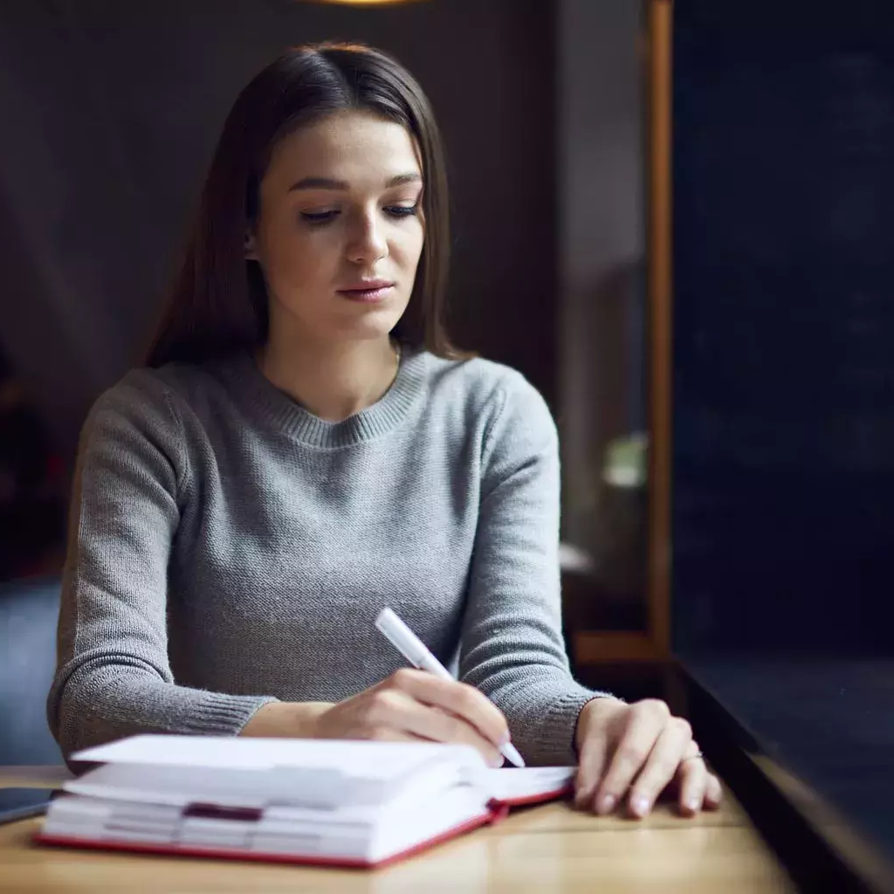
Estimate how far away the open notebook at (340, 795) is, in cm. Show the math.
Endpoints: (62, 785), (553, 799)
Physical size ≈ 29.1 cm
Size in pixels = sqrt((553 - 62)^2 + (799 - 785)^2) = 491 px
Focal length ≈ 1300 px
Distance = focal length * physical size / size in pixels = 1300 * 29.1 / 491 = 77.0 cm
